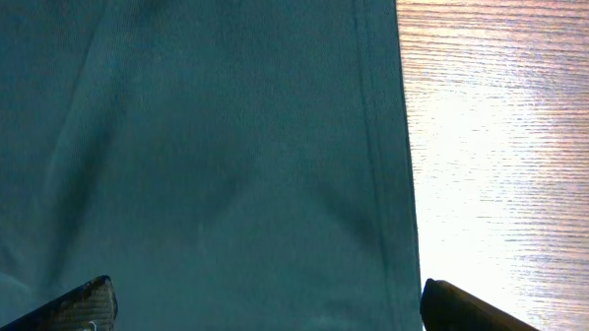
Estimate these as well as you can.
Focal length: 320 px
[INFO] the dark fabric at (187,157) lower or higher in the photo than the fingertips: Higher
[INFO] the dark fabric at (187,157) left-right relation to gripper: Left
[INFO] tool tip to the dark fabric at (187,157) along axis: 104mm
